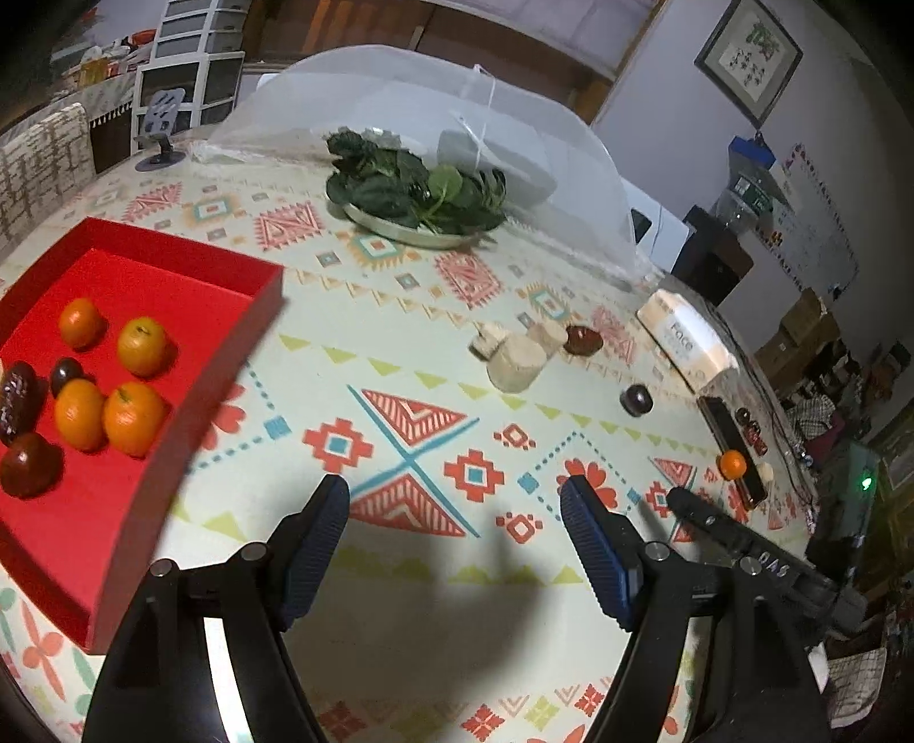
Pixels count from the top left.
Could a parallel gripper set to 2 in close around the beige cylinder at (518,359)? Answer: yes
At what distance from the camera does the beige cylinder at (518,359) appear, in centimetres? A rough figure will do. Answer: 23 cm
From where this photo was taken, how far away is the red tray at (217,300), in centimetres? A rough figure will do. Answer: 20 cm
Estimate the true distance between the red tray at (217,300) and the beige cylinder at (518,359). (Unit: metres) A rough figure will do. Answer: 0.21 m
